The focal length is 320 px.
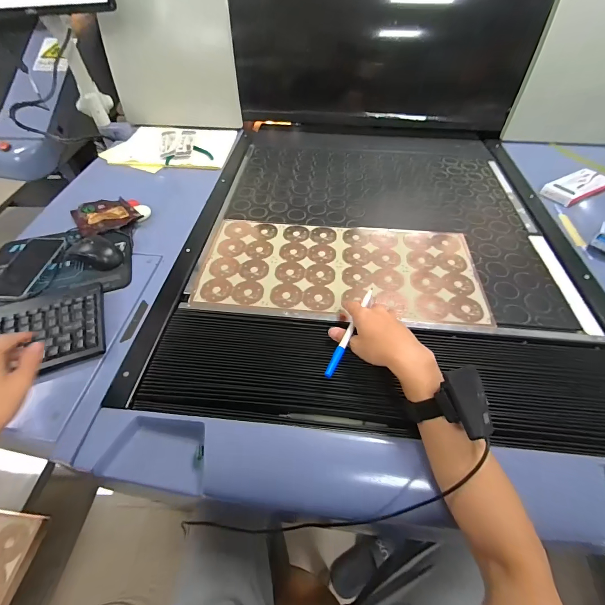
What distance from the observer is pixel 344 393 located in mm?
450

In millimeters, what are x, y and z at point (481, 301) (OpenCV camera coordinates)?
(309, -1, 564)

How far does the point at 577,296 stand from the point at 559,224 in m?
0.21

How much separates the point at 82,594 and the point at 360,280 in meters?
1.41

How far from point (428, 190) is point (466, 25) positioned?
1233 mm

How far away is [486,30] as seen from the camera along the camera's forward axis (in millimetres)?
1398

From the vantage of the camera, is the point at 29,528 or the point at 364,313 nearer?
the point at 364,313

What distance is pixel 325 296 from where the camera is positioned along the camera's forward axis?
57.2cm

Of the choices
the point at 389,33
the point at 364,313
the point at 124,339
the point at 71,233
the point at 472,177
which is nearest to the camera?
the point at 364,313

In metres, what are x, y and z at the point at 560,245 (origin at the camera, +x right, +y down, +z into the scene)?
(0.524, -0.116, 0.667)

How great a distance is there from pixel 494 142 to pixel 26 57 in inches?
74.04

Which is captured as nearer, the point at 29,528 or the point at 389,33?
the point at 29,528

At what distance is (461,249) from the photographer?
0.65 m

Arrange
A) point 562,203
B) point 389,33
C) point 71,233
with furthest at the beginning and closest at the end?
point 389,33 → point 562,203 → point 71,233

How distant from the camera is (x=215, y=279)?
59.6 cm

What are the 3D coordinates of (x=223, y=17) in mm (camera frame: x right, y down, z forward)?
(-210, -754, 852)

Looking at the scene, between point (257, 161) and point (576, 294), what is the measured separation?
78.3 cm

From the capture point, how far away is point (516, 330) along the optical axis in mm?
535

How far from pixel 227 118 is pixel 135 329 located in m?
0.79

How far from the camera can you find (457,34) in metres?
1.49

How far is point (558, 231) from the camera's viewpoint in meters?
0.69

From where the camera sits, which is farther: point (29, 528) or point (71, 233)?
point (71, 233)

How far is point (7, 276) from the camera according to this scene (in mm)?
572
